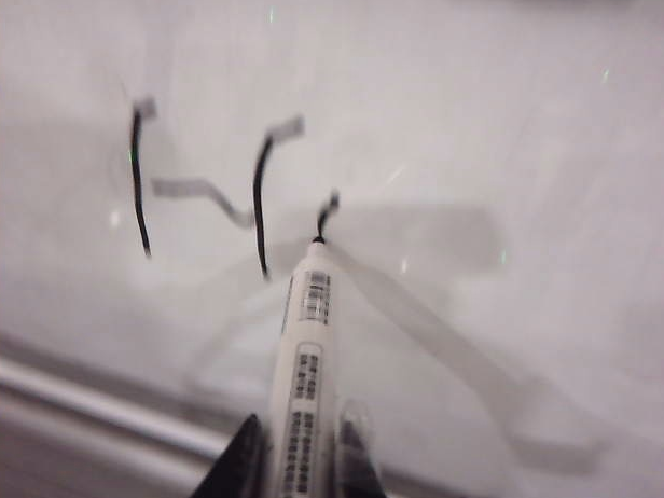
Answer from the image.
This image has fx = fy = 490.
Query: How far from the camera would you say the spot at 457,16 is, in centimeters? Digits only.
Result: 13.0
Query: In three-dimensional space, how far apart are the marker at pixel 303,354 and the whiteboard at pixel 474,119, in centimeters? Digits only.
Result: 8.2
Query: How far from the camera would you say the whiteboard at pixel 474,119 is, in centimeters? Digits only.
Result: 14.1
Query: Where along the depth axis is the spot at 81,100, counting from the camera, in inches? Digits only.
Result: 6.9
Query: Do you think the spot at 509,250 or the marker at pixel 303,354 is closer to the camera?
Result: marker at pixel 303,354
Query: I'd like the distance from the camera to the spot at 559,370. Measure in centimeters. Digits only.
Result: 17.7
